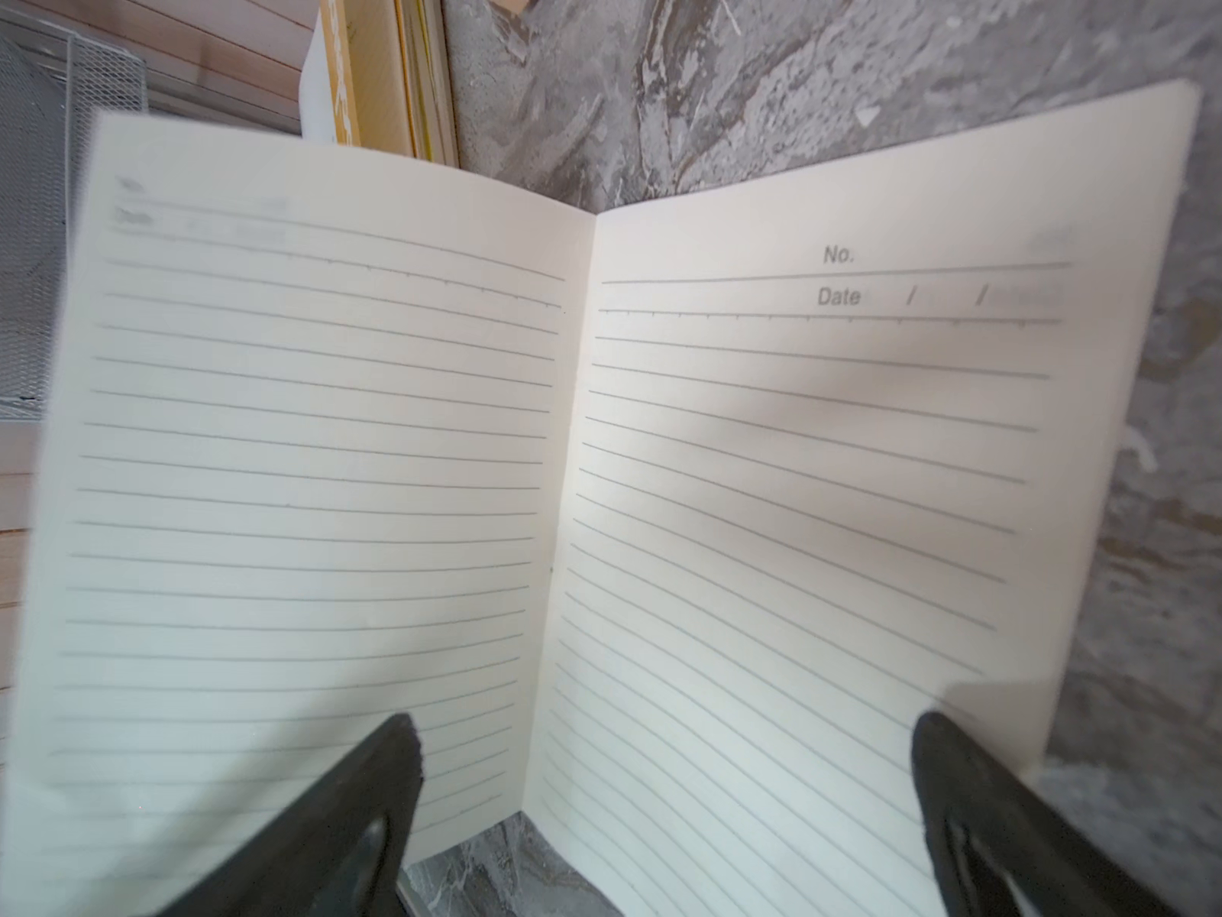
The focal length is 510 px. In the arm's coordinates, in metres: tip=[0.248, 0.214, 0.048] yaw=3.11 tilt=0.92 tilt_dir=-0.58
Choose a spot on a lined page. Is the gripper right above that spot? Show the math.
Lined page: at (866, 329)
Spot straight below the gripper: (796, 683)
Error right in the picture: about 0.016 m
Error up in the picture: about 0.075 m
Picture right, in the arm's axes = (cos(yaw), sin(yaw)) = (cos(3.11), sin(3.11)) = (-1.000, 0.032)
Picture up, in the arm's axes = (-sin(yaw), cos(yaw)) = (-0.032, -1.000)
Move = error right * picture right + error up * picture up = 0.016 * (-1.000, 0.032) + 0.075 * (-0.032, -1.000) = (-0.018, -0.074) m
Target = tip + move = (0.248, 0.214) + (-0.018, -0.074) = (0.230, 0.140) m
Distance to move = sqrt((-0.018)^2 + (-0.074)^2) = 0.076 m
Lined up (within 0.02 m)? 0.076 >= 0.02, so no
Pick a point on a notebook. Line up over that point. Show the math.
Notebook: at (648, 488)
Spot straight below the gripper: (796, 683)
Error right in the picture: about -0.052 m
Error up in the picture: about 0.039 m
Picture right, in the arm's axes = (cos(yaw), sin(yaw)) = (cos(3.11), sin(3.11)) = (-1.000, 0.032)
Picture up, in the arm's axes = (-sin(yaw), cos(yaw)) = (-0.032, -1.000)
Move = error right * picture right + error up * picture up = -0.052 * (-1.000, 0.032) + 0.039 * (-0.032, -1.000) = (0.051, -0.041) m
Target = tip + move = (0.248, 0.214) + (0.051, -0.041) = (0.299, 0.173) m
Distance to move = sqrt(0.051^2 + (-0.041)^2) = 0.065 m
Already lined up (within 0.02 m)? 0.065 >= 0.02, so no
